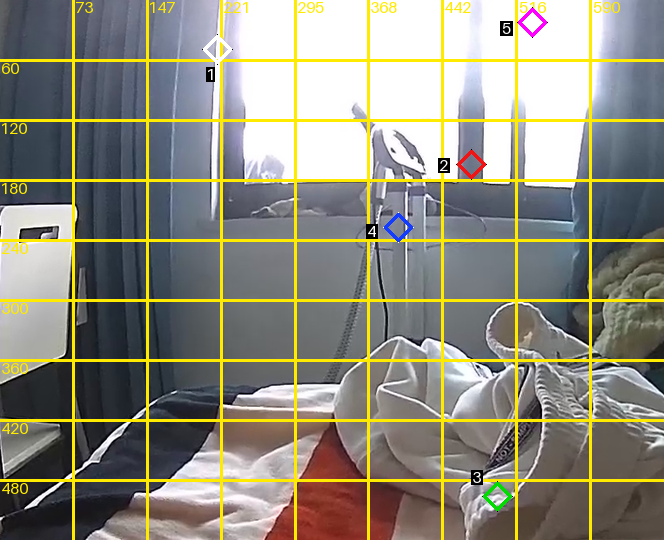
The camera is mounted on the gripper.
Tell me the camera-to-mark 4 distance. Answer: Its depth is about 5.8ft.
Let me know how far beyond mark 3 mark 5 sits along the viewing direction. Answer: Around 4.8ft deeper.
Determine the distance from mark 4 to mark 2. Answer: The distance is about 1.2ft.
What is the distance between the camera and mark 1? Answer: 6.2ft or so.
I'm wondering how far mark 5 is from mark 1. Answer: I'd say 3.1ft.
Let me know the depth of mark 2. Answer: Its depth is about 6.3ft.
